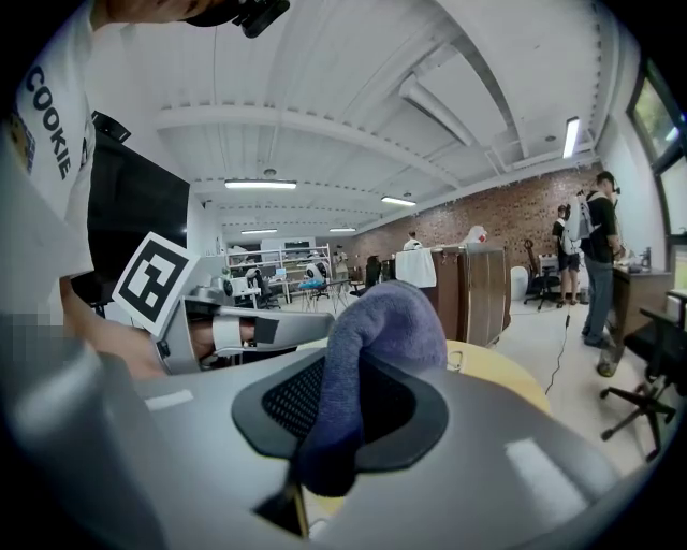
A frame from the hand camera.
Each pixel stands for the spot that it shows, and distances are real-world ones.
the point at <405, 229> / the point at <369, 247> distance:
1.75 m
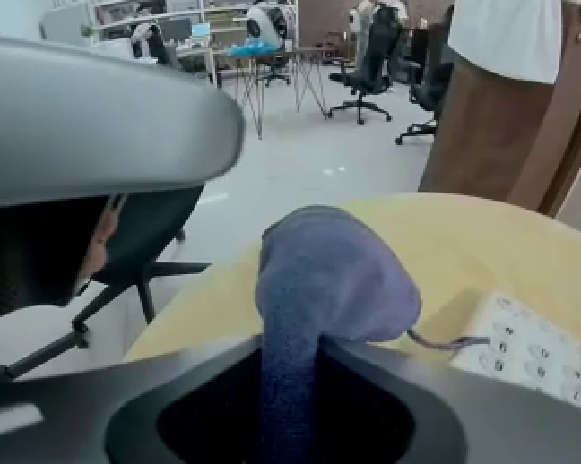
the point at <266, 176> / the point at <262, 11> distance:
1.47 m
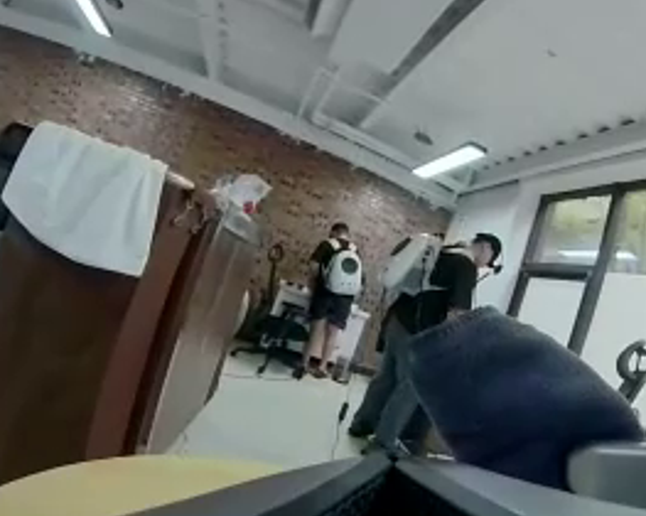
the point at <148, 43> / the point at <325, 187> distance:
2.71 m
